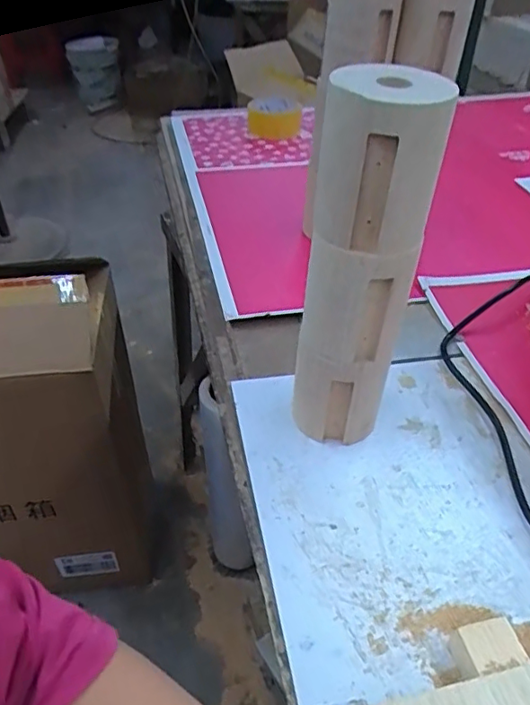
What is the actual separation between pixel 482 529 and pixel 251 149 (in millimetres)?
862

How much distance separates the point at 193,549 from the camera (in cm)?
117.3

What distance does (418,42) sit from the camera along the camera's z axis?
64.8cm

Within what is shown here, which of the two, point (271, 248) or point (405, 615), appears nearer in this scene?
point (405, 615)

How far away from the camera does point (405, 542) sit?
443mm

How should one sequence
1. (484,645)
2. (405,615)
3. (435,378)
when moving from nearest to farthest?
(484,645), (405,615), (435,378)

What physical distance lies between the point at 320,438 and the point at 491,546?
164mm

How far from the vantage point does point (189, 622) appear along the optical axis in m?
1.07

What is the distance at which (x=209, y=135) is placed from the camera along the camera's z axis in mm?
1171

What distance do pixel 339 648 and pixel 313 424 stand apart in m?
0.19

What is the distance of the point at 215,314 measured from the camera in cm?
68.8

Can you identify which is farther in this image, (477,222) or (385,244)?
(477,222)

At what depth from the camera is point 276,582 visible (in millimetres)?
419

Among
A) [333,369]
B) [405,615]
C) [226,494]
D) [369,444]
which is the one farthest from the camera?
[226,494]

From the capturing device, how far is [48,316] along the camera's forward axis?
2.471 ft

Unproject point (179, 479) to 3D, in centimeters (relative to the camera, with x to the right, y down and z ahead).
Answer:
(-20.1, 29.8, 132.9)

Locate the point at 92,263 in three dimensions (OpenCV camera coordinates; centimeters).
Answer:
(-27.0, -14.0, 88.7)

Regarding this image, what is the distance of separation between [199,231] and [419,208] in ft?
1.65

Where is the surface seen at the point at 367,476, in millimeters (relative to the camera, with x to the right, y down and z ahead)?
(89, 108, 490)

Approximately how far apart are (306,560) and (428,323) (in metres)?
0.34

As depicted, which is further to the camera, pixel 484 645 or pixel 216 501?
pixel 216 501

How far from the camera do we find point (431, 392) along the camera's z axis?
0.57 m

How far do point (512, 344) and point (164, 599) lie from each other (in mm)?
823
